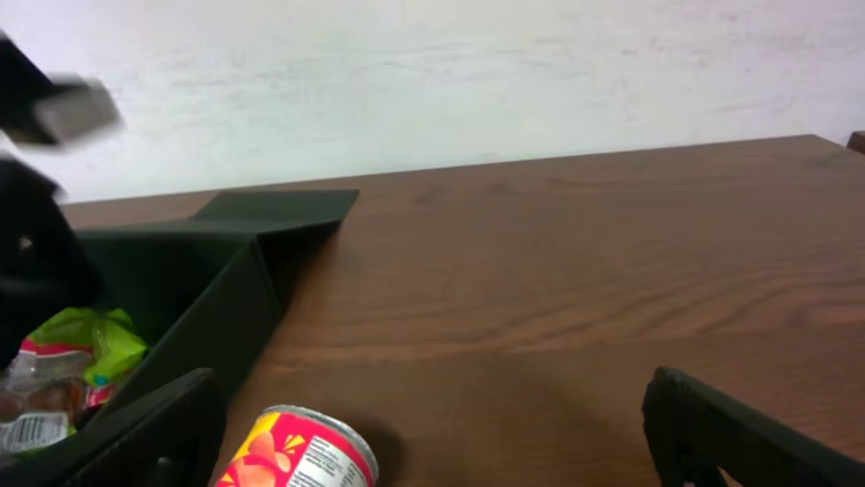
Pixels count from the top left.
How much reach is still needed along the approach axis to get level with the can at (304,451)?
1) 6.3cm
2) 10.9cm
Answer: 1
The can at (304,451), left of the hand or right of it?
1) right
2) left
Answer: 2
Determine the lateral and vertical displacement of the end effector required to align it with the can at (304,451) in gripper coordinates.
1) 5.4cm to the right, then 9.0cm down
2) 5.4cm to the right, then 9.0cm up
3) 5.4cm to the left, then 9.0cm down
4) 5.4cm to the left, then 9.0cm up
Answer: 3
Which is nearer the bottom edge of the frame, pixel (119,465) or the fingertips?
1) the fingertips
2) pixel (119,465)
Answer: 2
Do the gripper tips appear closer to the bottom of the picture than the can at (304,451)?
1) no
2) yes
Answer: 1
